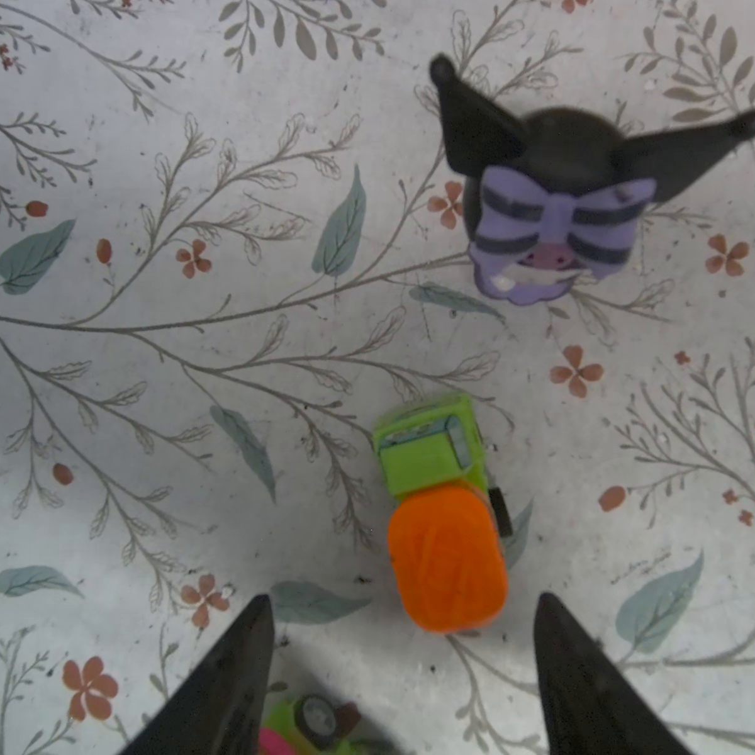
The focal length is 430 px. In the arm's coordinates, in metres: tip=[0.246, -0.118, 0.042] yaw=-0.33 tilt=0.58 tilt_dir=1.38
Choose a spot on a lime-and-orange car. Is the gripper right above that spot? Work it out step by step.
Lime-and-orange car: at (441, 516)
Going straight down, the gripper lands at: (399, 619)
Gap right in the image ~ 0.010 m
Gap up in the image ~ 0.021 m
Image right, in the arm's axes = (cos(yaw), sin(yaw)) = (cos(-0.33), sin(-0.33)) = (0.946, -0.324)
Image up, in the arm's axes = (-sin(yaw), cos(yaw)) = (0.324, 0.946)
Move = gap right * image right + gap up * image up = 0.010 * (0.946, -0.324) + 0.021 * (0.324, 0.946) = (0.016, 0.017) m
Goal = tip + move = (0.246, -0.118) + (0.016, 0.017) = (0.262, -0.101) m
Length of the move = sqrt(0.016**2 + 0.017**2) = 0.023 m
Lined up (within 0.02 m)? 0.023 >= 0.02, so no
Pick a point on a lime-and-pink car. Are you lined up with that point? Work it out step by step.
Lime-and-pink car: at (314, 722)
Going straight down, the gripper lands at: (399, 619)
Gap right in the image ~ -0.027 m
Gap up in the image ~ -0.037 m
Image right, in the arm's axes = (cos(yaw), sin(yaw)) = (cos(-0.33), sin(-0.33)) = (0.946, -0.324)
Image up, in the arm's axes = (-sin(yaw), cos(yaw)) = (0.324, 0.946)
Move = gap right * image right + gap up * image up = -0.027 * (0.946, -0.324) + (-0.037) * (0.324, 0.946) = (-0.038, -0.026) m
Goal = tip + move = (0.246, -0.118) + (-0.038, -0.026) = (0.208, -0.144) m
Length of the move = sqrt((-0.038)**2 + (-0.026)**2) = 0.046 m
Lined up (within 0.02 m)? 0.046 >= 0.02, so no
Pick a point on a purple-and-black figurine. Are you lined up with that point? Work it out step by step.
Purple-and-black figurine: at (556, 209)
Going straight down, the gripper lands at: (399, 619)
Gap right in the image ~ 0.031 m
Gap up in the image ~ 0.076 m
Image right, in the arm's axes = (cos(yaw), sin(yaw)) = (cos(-0.33), sin(-0.33)) = (0.946, -0.324)
Image up, in the arm's axes = (-sin(yaw), cos(yaw)) = (0.324, 0.946)
Move = gap right * image right + gap up * image up = 0.031 * (0.946, -0.324) + 0.076 * (0.324, 0.946) = (0.054, 0.062) m
Goal = tip + move = (0.246, -0.118) + (0.054, 0.062) = (0.300, -0.056) m
Length of the move = sqrt(0.054**2 + 0.062**2) = 0.082 m
Lined up (within 0.02 m)? 0.082 >= 0.02, so no
